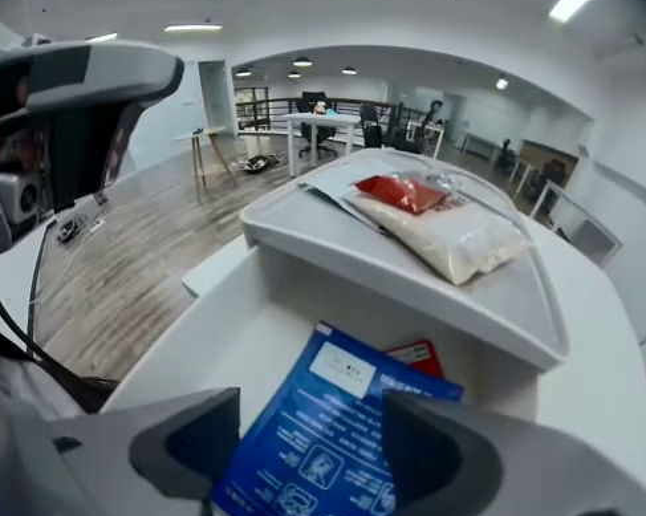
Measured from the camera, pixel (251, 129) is 517.4 cm away.
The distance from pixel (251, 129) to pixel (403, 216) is 659.1 cm.
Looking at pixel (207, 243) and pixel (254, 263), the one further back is pixel (207, 243).
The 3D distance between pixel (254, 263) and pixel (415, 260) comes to 8.7 cm.
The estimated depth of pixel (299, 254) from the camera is 9.5 cm.
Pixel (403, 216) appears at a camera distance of 11.1 cm.
